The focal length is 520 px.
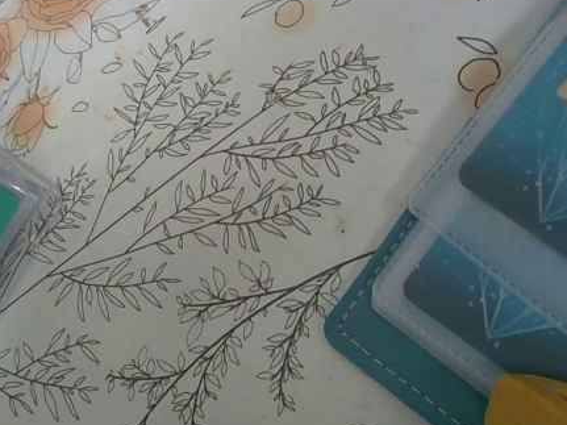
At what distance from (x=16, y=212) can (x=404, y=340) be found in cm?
11.0

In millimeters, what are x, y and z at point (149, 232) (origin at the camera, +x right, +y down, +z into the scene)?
(-37, 5, 138)

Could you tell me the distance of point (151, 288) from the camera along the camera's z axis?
13.4 cm

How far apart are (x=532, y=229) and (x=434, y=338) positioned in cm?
2.9

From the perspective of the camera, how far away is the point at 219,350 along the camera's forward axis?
12.4 centimetres

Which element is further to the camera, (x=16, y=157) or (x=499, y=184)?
(x=16, y=157)

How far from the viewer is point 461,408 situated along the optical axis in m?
0.107

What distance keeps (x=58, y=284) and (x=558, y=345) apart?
0.401ft

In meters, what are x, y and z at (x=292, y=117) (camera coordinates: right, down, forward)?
(0.002, -0.024, 0.134)

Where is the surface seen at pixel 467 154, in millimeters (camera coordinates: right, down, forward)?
(39, -12, 116)

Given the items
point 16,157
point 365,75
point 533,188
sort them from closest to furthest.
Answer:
1. point 533,188
2. point 365,75
3. point 16,157

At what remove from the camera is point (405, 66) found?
0.423ft

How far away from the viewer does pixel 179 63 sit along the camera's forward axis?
5.87 inches

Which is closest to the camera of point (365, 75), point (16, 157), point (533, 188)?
point (533, 188)

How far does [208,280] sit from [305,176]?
3.6 centimetres

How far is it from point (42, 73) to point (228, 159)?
3.10 inches

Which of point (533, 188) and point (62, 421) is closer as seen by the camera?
point (533, 188)

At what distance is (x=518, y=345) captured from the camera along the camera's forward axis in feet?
0.342

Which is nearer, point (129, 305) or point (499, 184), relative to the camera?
point (499, 184)

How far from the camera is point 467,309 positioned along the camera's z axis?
109 mm

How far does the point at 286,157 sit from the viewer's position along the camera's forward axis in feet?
0.433

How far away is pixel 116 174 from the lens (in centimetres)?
14.6

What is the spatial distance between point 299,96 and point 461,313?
0.065 meters
